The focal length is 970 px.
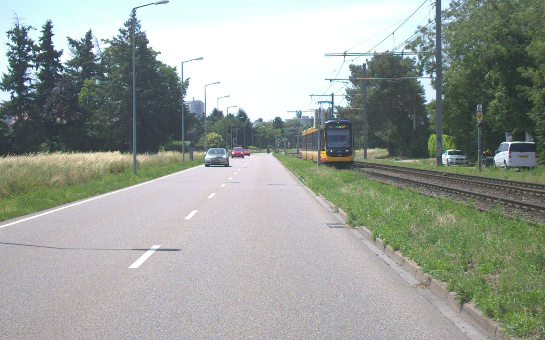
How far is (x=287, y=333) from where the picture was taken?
808 cm

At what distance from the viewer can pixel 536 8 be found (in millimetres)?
59989

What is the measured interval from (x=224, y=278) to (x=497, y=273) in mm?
3297

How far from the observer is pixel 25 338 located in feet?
25.8

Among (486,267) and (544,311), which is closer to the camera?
(544,311)

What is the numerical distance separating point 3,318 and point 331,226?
11.2m

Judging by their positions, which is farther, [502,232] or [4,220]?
[4,220]

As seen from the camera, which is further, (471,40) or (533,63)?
(471,40)

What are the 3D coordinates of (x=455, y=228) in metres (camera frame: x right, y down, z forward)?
(2.84, 0.94, 14.95)

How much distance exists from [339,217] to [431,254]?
964cm

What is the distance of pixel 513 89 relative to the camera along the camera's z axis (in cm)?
6965

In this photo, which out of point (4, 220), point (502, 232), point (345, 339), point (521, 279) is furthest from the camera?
point (4, 220)

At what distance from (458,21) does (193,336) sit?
7321 centimetres

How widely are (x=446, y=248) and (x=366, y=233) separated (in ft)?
19.6

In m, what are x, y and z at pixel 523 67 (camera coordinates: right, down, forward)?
(17.87, -7.00, 68.64)

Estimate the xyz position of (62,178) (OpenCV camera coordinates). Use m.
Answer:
(-7.08, 0.40, 33.07)

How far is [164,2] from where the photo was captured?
4712 centimetres

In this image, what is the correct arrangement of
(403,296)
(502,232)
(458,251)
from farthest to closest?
1. (502,232)
2. (458,251)
3. (403,296)

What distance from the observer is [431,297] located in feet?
33.4

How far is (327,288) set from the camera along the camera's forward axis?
34.8ft

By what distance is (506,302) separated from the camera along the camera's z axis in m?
8.33

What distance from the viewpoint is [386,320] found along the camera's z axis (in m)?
8.80

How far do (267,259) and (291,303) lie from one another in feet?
13.2
